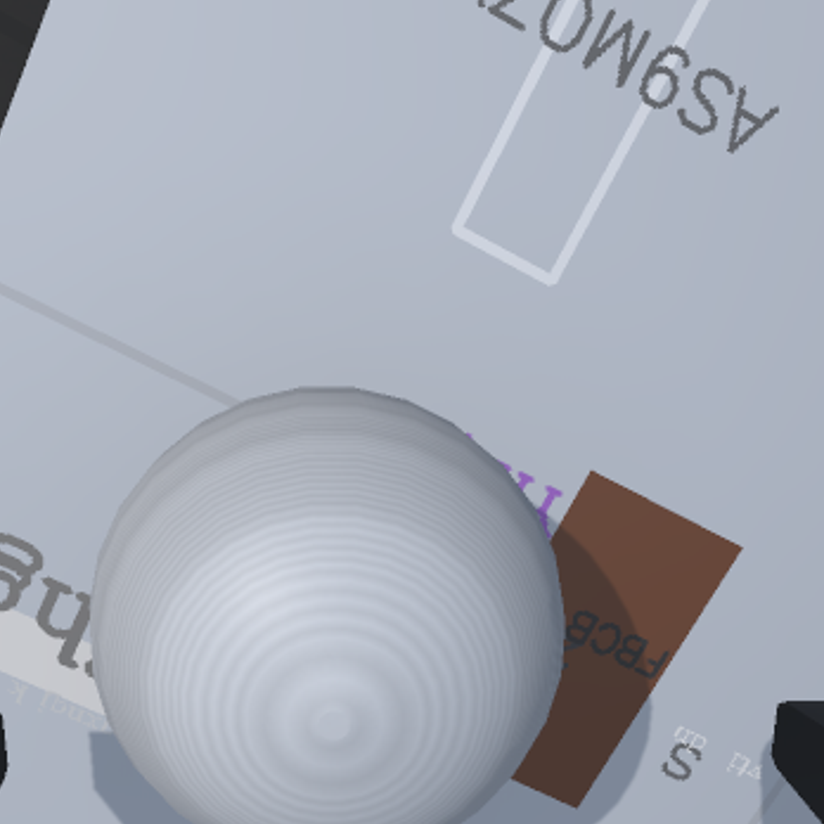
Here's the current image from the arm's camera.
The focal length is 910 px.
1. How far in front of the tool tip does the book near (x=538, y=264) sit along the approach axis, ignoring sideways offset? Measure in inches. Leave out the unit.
0.8
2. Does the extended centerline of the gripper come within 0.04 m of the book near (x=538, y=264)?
Nope.
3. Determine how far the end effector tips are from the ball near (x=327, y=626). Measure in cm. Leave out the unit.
4.6
